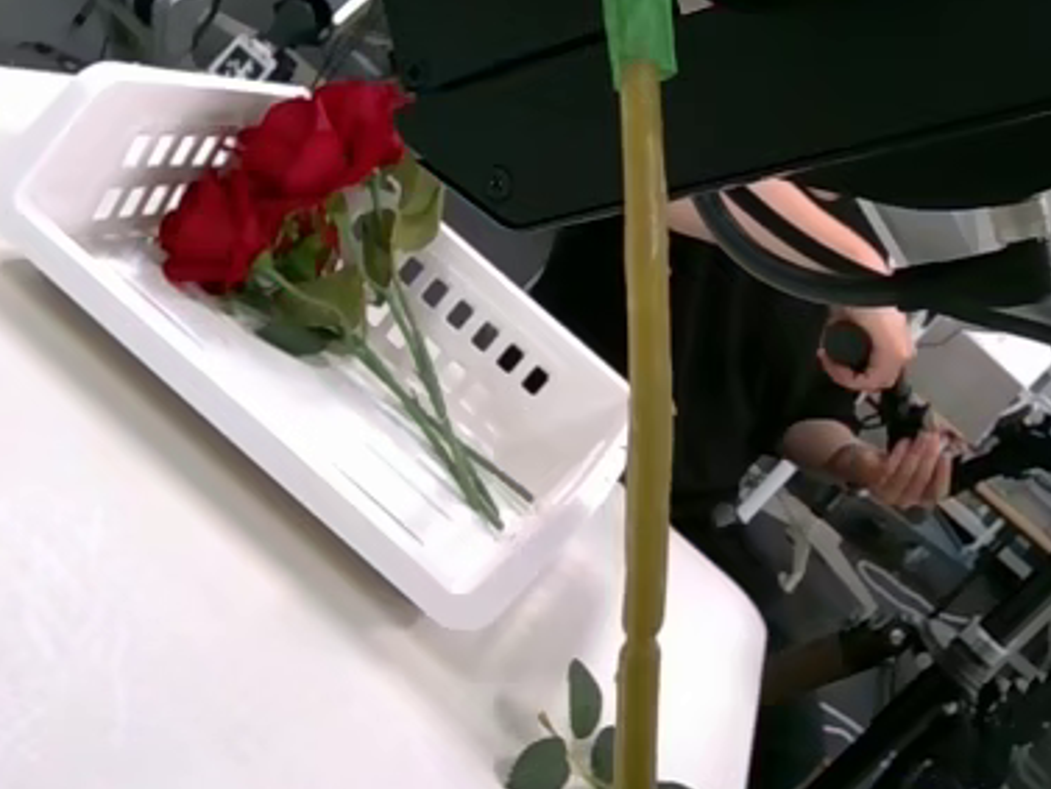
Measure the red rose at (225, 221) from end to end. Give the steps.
True size: about 7.7 cm
Endpoints: (177, 283), (253, 187)
Apparent size = sqrt((253 - 177)^2 + (283 - 187)^2) = 122 px
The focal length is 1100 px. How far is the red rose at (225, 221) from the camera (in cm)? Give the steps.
Distance from the camera = focal length * true size / apparent size = 1100 * 7.7 / 122 = 69.4 cm
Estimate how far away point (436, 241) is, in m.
0.813
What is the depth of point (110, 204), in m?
0.660
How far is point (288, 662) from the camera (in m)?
0.499
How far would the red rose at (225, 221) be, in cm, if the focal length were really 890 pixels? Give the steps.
Distance from the camera = focal length * true size / apparent size = 890 * 7.7 / 122 = 56.2 cm
